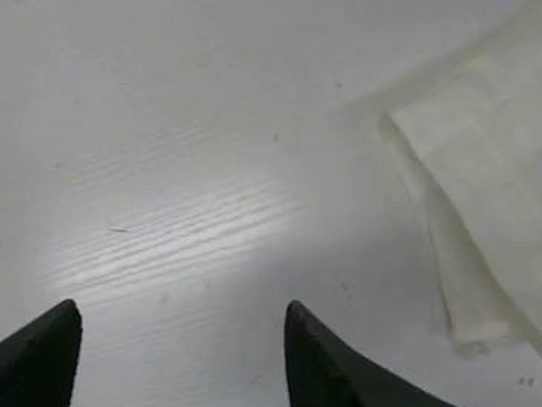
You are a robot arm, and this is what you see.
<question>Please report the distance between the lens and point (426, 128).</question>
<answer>Roughly 14.0in.</answer>
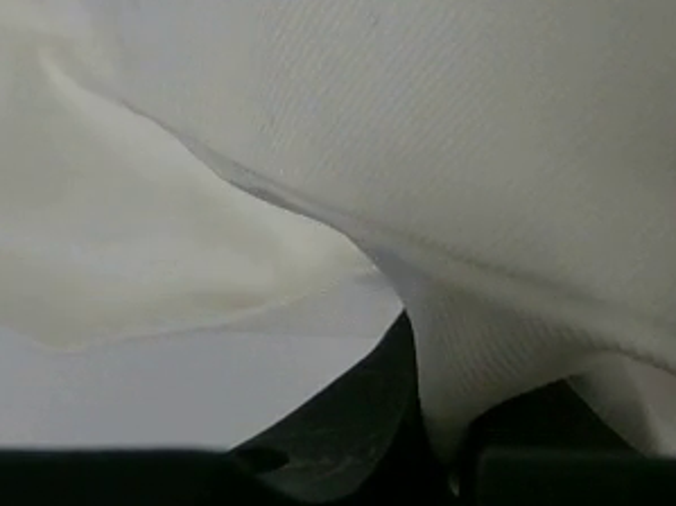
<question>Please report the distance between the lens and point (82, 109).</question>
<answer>Roughly 8.6in.</answer>
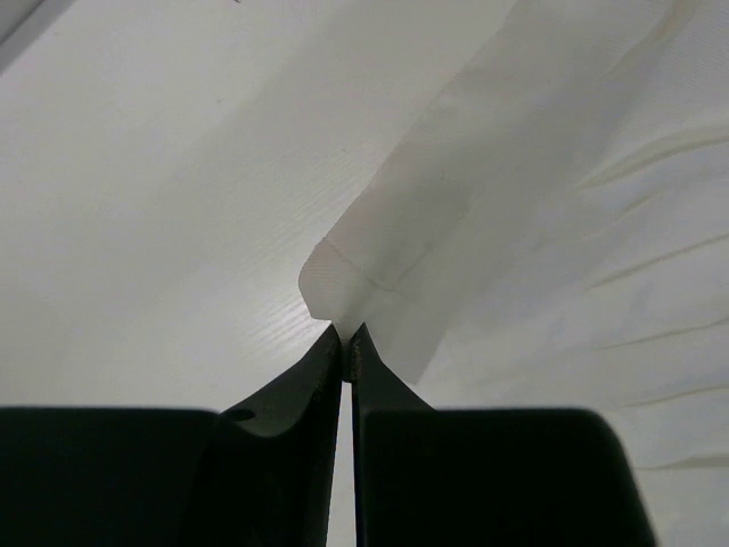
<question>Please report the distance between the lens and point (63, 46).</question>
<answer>Roughly 11.4in.</answer>
